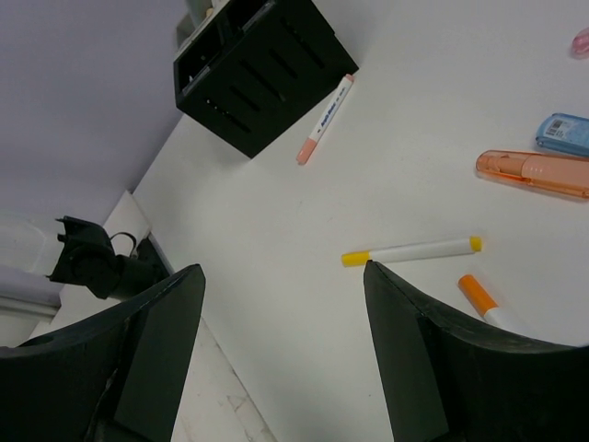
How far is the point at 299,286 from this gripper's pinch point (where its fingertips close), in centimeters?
23.2

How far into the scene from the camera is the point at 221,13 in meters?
0.441

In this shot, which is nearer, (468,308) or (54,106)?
(468,308)

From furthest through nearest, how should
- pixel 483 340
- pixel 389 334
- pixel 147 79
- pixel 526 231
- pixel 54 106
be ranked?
1. pixel 147 79
2. pixel 54 106
3. pixel 526 231
4. pixel 389 334
5. pixel 483 340

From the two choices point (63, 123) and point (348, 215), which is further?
point (63, 123)

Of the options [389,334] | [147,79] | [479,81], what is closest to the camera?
[389,334]

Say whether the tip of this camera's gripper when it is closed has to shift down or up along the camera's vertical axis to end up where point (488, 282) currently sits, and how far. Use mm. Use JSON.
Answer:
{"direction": "down", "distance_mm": 24}

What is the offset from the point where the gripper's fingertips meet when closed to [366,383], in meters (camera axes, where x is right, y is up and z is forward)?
(0.062, -0.111, 0.145)

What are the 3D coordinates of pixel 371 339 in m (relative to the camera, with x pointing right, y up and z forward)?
(0.063, -0.097, 0.306)

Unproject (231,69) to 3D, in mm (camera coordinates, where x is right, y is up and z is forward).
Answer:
(-73, 173, 406)

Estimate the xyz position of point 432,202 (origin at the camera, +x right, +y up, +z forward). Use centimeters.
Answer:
(11.9, 1.9, 31.8)

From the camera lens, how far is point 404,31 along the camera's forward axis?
42.1 centimetres

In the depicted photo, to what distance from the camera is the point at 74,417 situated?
0.210 feet

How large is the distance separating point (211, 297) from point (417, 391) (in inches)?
15.84

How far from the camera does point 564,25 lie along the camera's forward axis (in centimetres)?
30.3

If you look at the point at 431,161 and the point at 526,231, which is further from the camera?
the point at 431,161

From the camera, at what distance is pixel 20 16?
55.3cm

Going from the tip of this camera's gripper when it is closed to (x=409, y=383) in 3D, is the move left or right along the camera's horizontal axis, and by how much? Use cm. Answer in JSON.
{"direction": "right", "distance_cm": 3.4}

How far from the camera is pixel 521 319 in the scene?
0.244 m

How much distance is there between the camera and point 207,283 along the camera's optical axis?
0.478 metres

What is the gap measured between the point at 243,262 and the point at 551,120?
0.336m

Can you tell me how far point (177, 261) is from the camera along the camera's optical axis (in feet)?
1.779

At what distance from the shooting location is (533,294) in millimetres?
245

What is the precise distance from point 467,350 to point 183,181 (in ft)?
2.004

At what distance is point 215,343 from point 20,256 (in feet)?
0.809

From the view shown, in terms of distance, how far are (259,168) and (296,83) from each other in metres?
0.122

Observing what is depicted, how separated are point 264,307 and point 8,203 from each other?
0.566 meters
